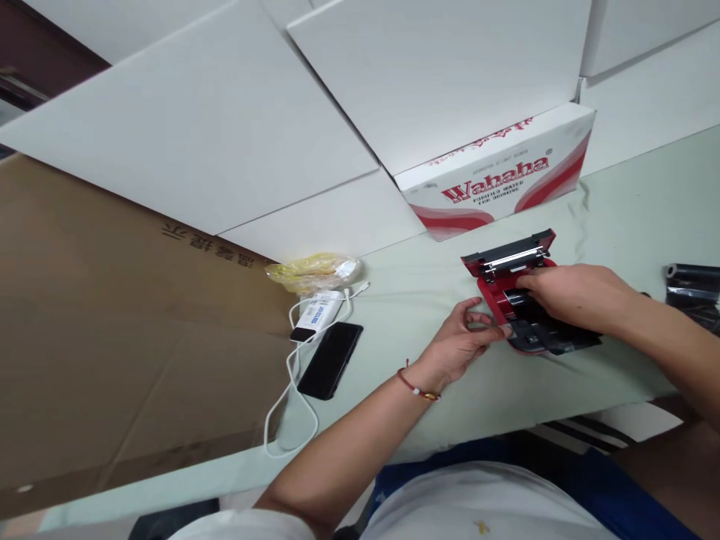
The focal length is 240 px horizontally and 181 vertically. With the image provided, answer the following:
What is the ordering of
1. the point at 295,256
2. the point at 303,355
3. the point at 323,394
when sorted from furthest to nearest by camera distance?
the point at 295,256 → the point at 303,355 → the point at 323,394

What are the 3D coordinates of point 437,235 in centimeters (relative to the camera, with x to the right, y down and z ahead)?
(17.0, -10.4, 50.8)

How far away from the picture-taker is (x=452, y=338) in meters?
0.26

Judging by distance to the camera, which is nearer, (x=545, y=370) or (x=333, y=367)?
(x=545, y=370)

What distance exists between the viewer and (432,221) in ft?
1.51

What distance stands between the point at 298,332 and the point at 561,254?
560 mm

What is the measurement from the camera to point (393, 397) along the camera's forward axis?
0.26m

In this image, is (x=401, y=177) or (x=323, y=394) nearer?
(x=401, y=177)

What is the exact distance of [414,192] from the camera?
38.9 centimetres

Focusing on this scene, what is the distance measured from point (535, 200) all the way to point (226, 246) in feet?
2.09

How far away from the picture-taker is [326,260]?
1.896ft

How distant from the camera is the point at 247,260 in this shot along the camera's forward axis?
0.60m

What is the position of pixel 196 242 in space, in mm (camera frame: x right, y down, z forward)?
(-266, -62, 522)

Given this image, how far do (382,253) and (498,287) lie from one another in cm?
33.3

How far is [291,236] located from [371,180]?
9.47 inches

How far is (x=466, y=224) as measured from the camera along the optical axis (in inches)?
18.61

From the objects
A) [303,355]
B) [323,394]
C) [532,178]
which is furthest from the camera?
[303,355]

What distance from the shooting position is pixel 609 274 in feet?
0.57

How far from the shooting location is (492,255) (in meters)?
0.26

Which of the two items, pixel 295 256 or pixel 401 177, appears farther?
pixel 295 256

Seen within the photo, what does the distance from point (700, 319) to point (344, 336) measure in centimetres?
56.6

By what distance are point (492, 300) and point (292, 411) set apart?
44.6 cm

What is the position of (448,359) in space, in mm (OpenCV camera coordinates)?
(98, 135, 252)
